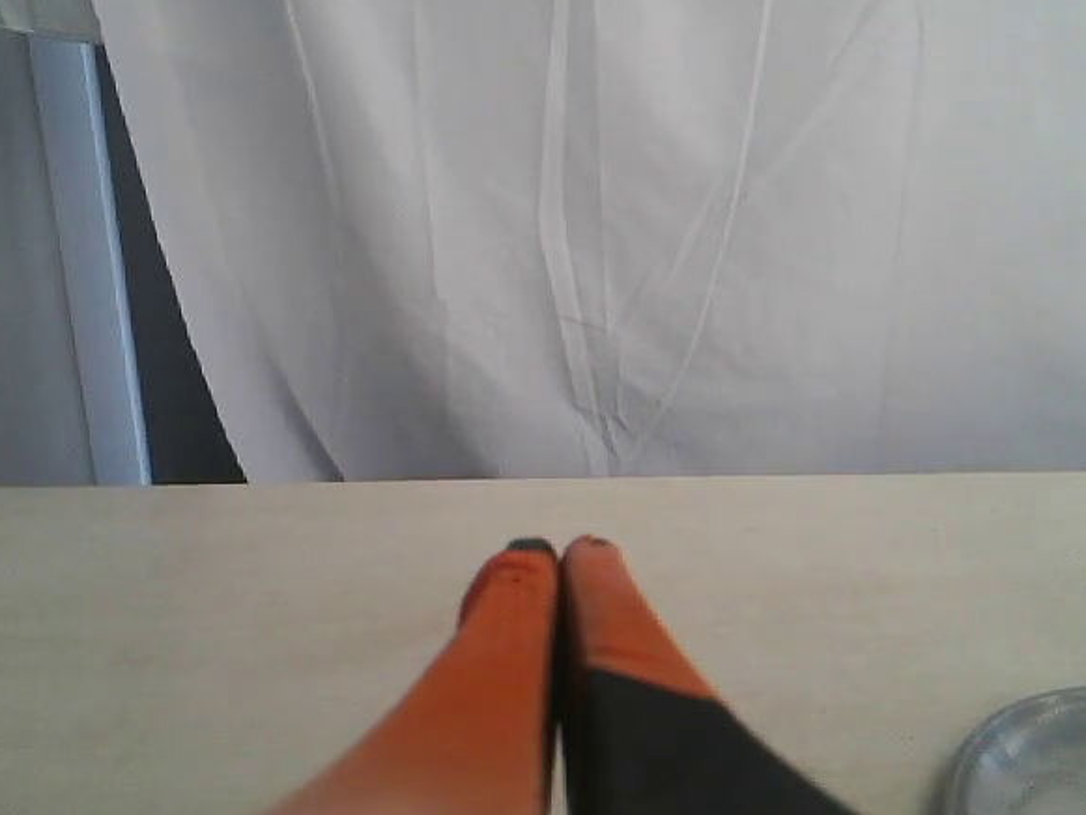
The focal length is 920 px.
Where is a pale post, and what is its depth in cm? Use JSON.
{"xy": [100, 253], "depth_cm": 88.6}
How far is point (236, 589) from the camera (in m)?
0.546
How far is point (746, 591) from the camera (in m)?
0.551
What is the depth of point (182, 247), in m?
0.727
